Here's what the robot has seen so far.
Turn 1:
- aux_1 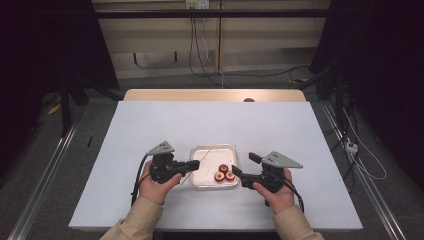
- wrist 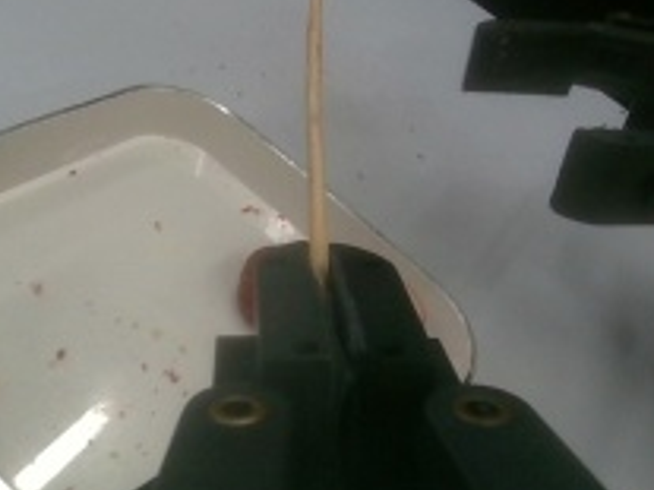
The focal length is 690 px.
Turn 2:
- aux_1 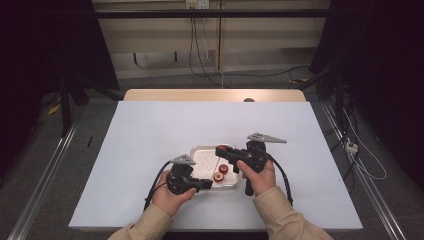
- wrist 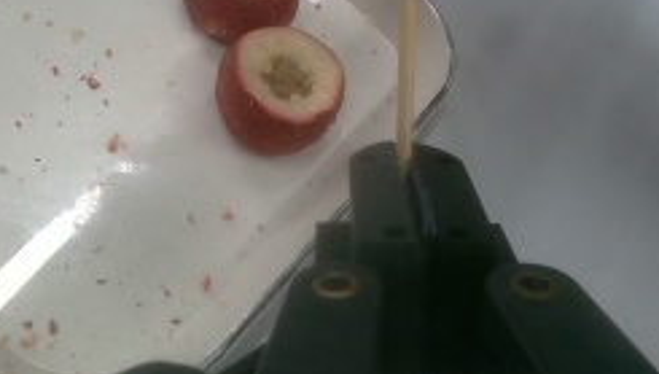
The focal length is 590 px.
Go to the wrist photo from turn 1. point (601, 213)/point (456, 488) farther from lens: point (601, 213)
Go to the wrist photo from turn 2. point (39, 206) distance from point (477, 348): 9 centimetres
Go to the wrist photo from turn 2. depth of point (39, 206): 12 centimetres
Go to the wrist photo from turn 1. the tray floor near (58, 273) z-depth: 19 centimetres
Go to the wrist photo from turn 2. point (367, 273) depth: 7 centimetres
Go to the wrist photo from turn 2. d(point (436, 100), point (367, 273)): 10 centimetres
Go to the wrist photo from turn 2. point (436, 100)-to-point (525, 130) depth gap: 4 centimetres
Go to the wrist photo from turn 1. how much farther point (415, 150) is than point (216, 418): 27 centimetres
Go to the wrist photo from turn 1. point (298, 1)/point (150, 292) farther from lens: point (298, 1)
